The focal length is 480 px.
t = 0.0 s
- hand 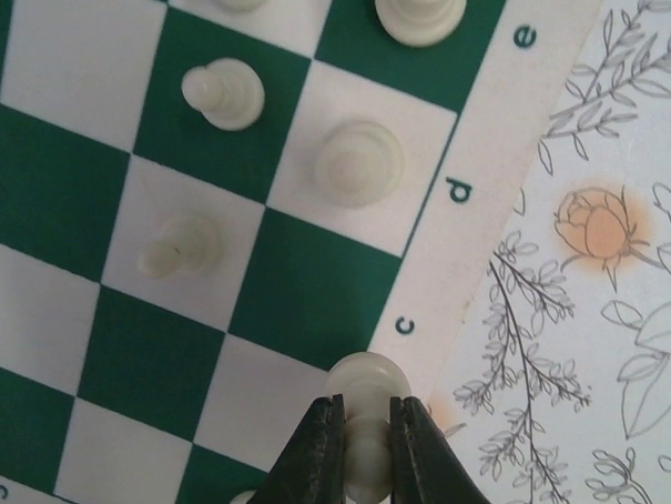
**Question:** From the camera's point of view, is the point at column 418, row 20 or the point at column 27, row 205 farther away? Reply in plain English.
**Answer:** In this photo, of the point at column 27, row 205 and the point at column 418, row 20, the more distant one is the point at column 27, row 205.

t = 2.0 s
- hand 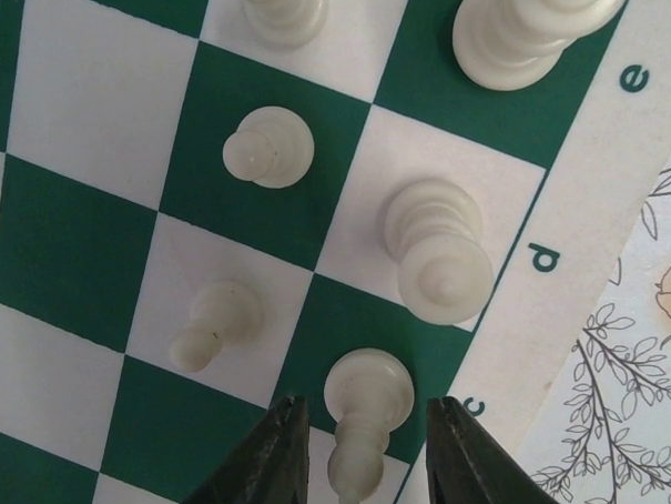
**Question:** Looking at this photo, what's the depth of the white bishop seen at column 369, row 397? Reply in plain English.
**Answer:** Relative to the camera, the white bishop seen at column 369, row 397 sits at a depth of 10.0 cm.

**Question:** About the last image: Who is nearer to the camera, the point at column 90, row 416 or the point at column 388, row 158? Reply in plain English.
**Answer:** The point at column 90, row 416 and the point at column 388, row 158 differ in depth, and the closer of them is the point at column 388, row 158.

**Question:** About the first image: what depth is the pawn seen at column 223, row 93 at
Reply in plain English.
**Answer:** The depth at the pawn seen at column 223, row 93 is 10.0 cm.

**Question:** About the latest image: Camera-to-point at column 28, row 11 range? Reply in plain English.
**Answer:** The point at column 28, row 11 sits 10.0 cm from the camera.

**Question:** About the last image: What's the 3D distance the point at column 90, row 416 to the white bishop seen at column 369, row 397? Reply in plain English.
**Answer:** The segment joining the point at column 90, row 416 and the white bishop seen at column 369, row 397 has a length of 7.5 cm.

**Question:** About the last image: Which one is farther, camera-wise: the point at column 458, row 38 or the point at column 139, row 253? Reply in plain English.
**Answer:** Of the point at column 458, row 38 and the point at column 139, row 253, the one sitting further away is the point at column 139, row 253.

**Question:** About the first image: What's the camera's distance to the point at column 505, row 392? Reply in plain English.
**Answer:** The camera sees the point at column 505, row 392 at a depth of 12.8 cm.

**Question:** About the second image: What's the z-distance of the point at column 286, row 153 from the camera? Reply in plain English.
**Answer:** The point at column 286, row 153 has a depth from the camera of 9.1 cm.

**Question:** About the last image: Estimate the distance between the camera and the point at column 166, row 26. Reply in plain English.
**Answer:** The distance from the camera to the point at column 166, row 26 is 9.7 cm.

